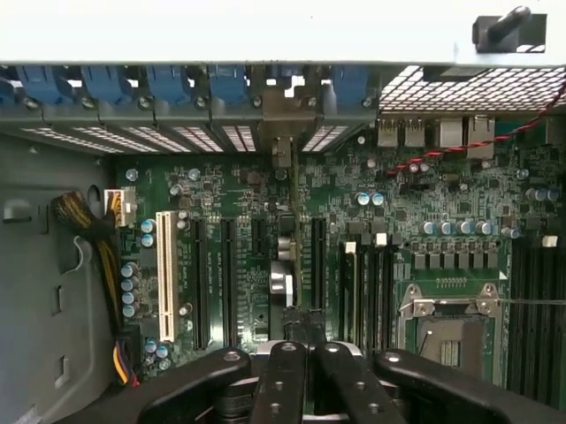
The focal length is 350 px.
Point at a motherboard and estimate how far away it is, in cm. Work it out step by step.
Pixel: (405, 262)
Edges: (123, 265), (558, 260)
Span in the image = √((558 − 123)² + (265 − 260)²) = 435 px
True span ≈ 30.5 cm
Distance from the camera = focal length × true span / span in the image = 350 × 30.5 / 435 = 24.5 cm
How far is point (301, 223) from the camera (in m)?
0.241
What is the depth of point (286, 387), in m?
0.084
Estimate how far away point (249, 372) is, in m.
0.098
